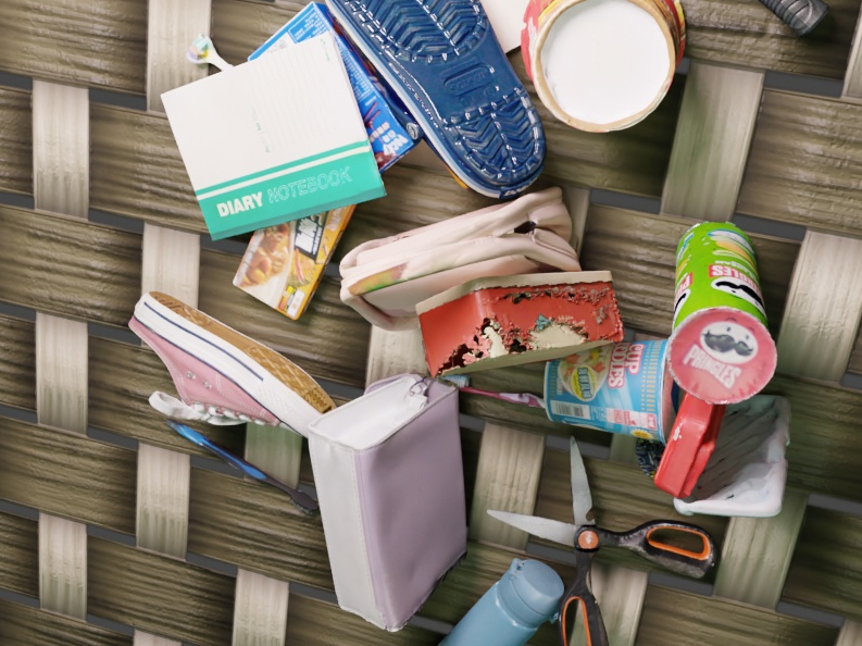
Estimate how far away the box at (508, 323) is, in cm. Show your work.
Edge pixels: (421, 334), (618, 303)
Actual size across the view ≈ 16.2 cm
Size in the image = √((618 - 421)² + (334 - 303)²) = 199 px
Focal length ≈ 1000 px
Depth = focal length × actual size / size in the image = 1000 × 16.2 / 199 = 81.4 cm
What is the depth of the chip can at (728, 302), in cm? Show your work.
Edge pixels: (721, 222), (721, 405)
Actual size across the view ≈ 14.2 cm
Size in the image = 405 - 222 = 183 px
Depth = focal length × actual size / size in the image = 1000 × 14.2 / 183 = 77.6 cm
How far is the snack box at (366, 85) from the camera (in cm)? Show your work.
Edge pixels: (281, 27), (397, 161)
Actual size across the view ≈ 16.0 cm
Size in the image = √((397 - 281)² + (161 - 27)²) = 177 px
Depth = focal length × actual size / size in the image = 1000 × 16.0 / 177 = 90.4 cm
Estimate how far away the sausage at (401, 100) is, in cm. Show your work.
Edge pixels: (371, 62), (464, 189)
Actual size across the view ≈ 14.2 cm
Size in the image = √((464 - 371)² + (189 - 62)²) = 157 px
Depth = focal length × actual size / size in the image = 1000 × 14.2 / 157 = 90.4 cm
